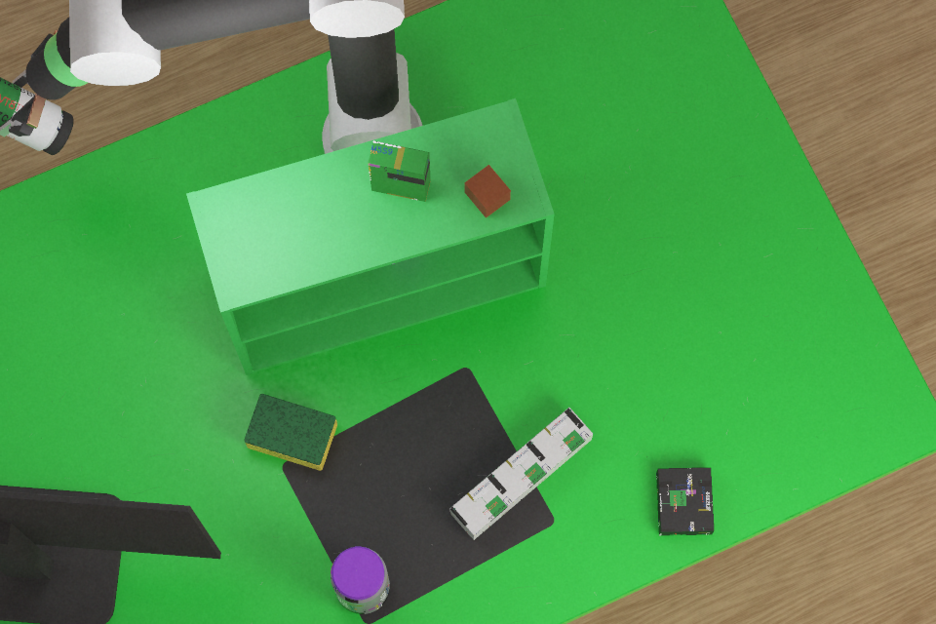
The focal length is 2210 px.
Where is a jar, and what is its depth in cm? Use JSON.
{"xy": [360, 580], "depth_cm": 265.9}
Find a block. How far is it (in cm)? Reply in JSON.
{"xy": [487, 191], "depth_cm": 256.4}
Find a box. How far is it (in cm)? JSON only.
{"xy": [521, 473], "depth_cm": 278.0}
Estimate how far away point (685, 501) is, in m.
2.78
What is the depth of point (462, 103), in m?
2.95
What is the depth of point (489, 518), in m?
2.76
